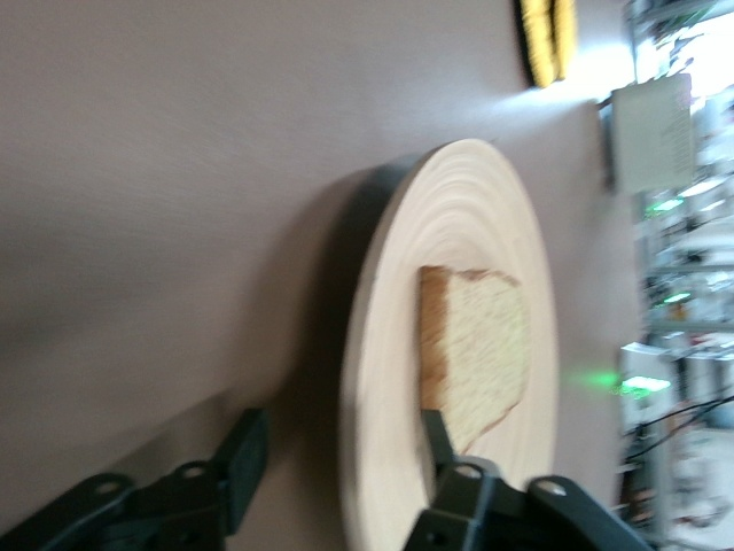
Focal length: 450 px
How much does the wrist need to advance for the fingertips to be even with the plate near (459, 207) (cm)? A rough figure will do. 13 centimeters
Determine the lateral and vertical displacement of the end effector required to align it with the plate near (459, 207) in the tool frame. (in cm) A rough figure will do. Right by 7 centimeters, up by 10 centimeters
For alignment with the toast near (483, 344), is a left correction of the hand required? No
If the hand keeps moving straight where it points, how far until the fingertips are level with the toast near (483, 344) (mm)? 134 millimeters
